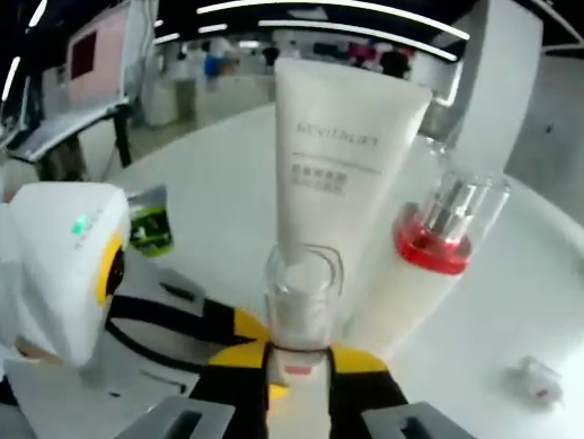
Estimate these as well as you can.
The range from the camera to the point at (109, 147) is 135.6 centimeters.
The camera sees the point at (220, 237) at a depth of 26.7 centimeters.
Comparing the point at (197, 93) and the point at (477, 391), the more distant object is the point at (197, 93).
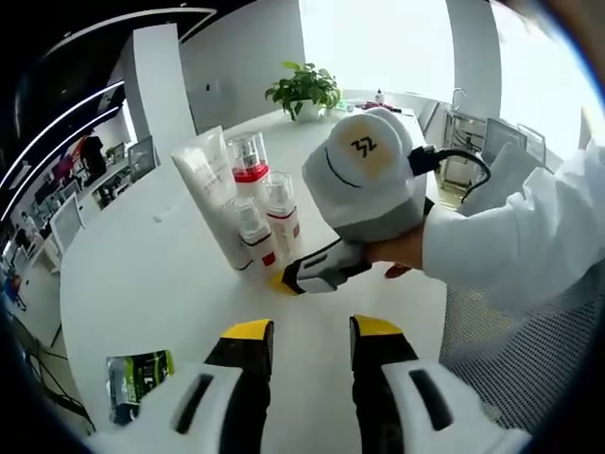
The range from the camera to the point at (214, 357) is 6.6 centimeters.
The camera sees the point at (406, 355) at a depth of 6.3 centimeters.
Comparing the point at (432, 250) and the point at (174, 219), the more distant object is the point at (174, 219).
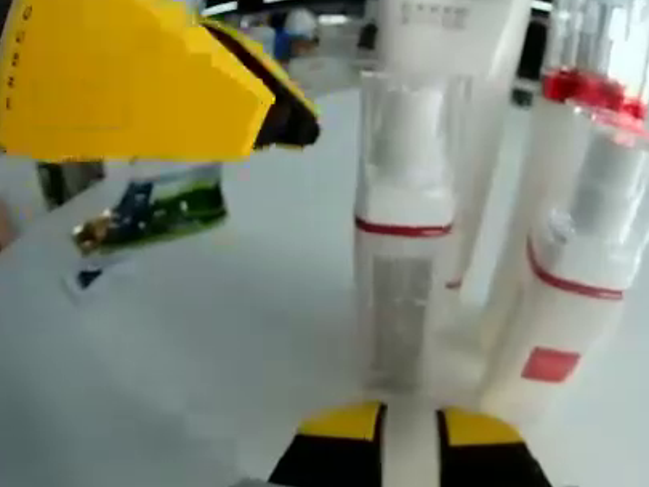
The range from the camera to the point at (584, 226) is 5.9 centimeters.
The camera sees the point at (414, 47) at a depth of 9.9 centimeters.
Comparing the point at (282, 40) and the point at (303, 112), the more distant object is the point at (282, 40).
